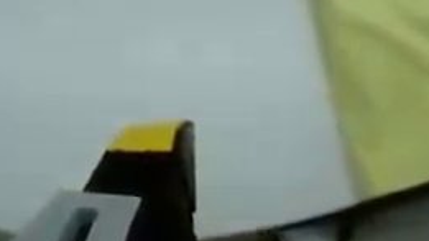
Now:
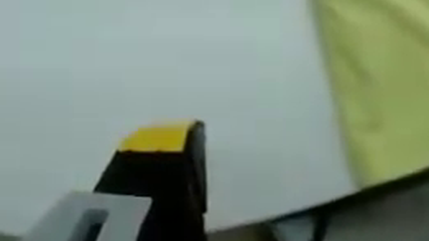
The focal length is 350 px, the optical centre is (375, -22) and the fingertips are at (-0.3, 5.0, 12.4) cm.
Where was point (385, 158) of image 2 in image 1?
[385, 174]
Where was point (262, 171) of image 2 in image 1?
[269, 185]
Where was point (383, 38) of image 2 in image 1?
[384, 67]
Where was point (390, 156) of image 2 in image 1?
[389, 172]
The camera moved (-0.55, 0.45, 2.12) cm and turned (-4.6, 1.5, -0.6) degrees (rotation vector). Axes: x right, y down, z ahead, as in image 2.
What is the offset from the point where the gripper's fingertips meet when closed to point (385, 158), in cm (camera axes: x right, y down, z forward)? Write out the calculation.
In image 1: (385, 174)
Lens distortion: too large to triangulate
Depth ≈ 16.1 cm
Right of the camera ≈ 0.5 cm
Down from the camera ≈ 9.2 cm
From the fingertips = (right, down, depth) − fingertips = (0.5, 9.2, 16.1) − (-0.3, 5.0, 12.4) = (0.8, 4.2, 3.7) cm
Between the fingers? no
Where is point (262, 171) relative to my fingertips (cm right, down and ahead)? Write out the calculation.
In image 1: (269, 185)
Lens distortion: too large to triangulate
Depth ≈ 13.4 cm
Right of the camera ≈ -5.1 cm
Down from the camera ≈ 8.7 cm
From the fingertips = (right, down, depth) − fingertips = (-5.1, 8.7, 13.4) − (-0.3, 5.0, 12.4) = (-4.8, 3.7, 1.0) cm
Between the fingers? no
